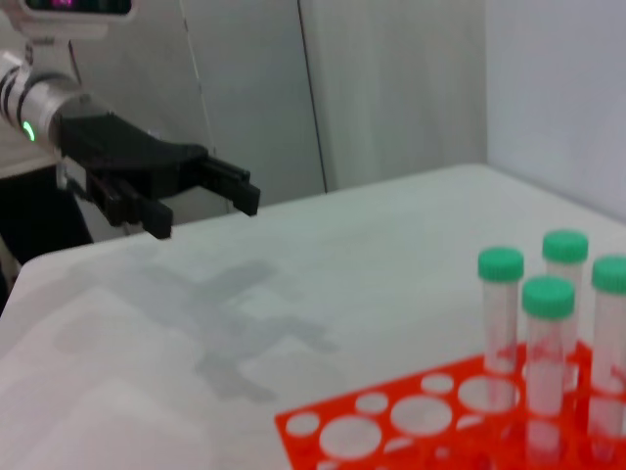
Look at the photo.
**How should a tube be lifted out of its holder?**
Grip it gently near the cap and pull it straight up.

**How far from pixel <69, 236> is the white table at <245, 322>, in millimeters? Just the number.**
1094

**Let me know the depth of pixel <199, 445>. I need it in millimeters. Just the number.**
384

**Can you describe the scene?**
A black two-fingered robot gripper reaches in from the left over a white surface. At the lower right, a red rack with round holes holds clear tubes with green caps. Pale panels stand in the background.

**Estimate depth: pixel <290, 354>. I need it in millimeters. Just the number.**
466

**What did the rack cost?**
Can't tell from the photo.

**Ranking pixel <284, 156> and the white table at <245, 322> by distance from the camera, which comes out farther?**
pixel <284, 156>

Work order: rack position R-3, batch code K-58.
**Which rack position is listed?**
R-3

